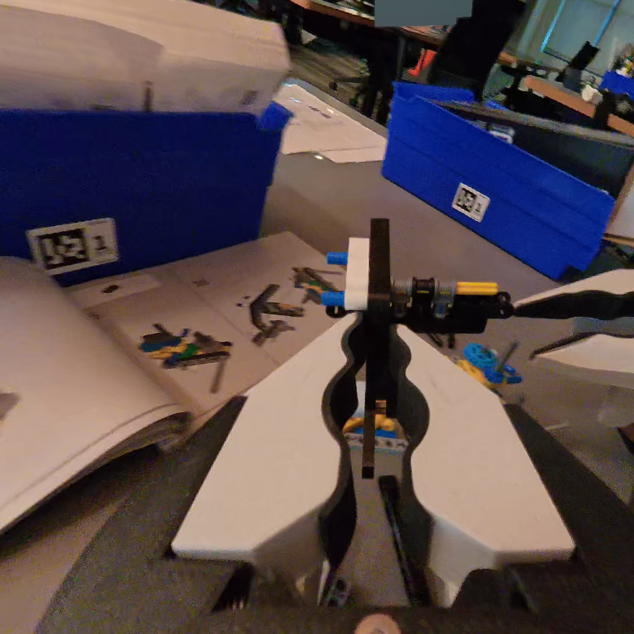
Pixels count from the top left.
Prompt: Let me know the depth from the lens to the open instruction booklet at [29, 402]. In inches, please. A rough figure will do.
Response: 7 inches from the camera.

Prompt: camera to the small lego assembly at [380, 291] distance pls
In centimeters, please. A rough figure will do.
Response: I'd say 14 centimeters.

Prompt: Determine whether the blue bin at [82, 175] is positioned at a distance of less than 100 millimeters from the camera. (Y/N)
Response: N

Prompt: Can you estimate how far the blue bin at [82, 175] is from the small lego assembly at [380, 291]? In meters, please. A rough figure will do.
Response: Roughly 0.18 meters in a straight line.

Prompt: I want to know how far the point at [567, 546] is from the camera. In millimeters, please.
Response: I'd estimate 55 millimeters.

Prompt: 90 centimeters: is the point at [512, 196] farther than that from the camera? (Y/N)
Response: N

